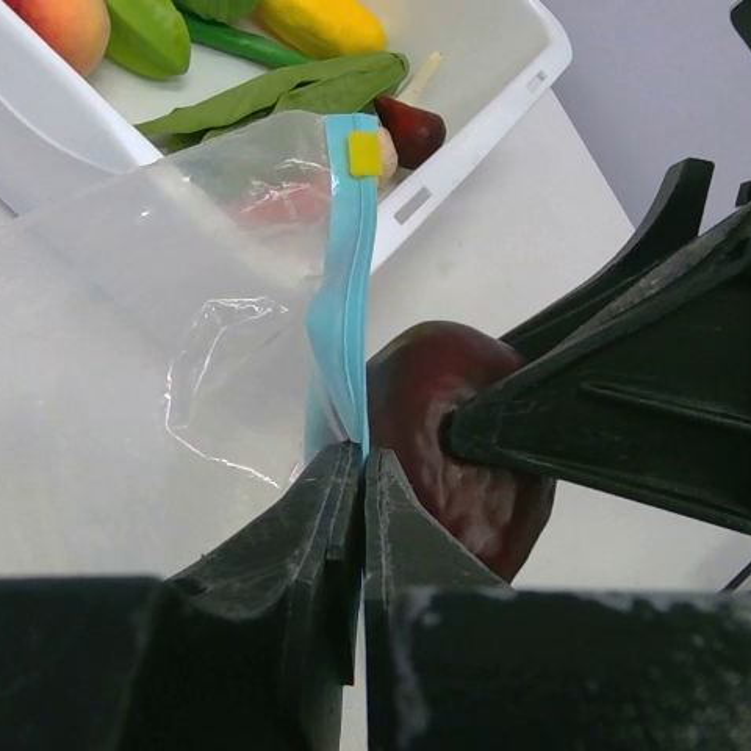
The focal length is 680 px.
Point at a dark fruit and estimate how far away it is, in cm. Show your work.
Location: (416, 125)
Opposite edges: (392, 135), (437, 115)
Size in the image = sqrt((437 - 392)**2 + (135 - 115)**2) = 49 px
Physical size ~ 4.0 cm
Distance from the camera = focal length * physical size / size in the image = 680 * 4.0 / 49 = 55.5 cm
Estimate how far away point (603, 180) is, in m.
0.794
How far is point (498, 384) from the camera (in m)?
0.177
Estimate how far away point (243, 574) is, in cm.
7.9
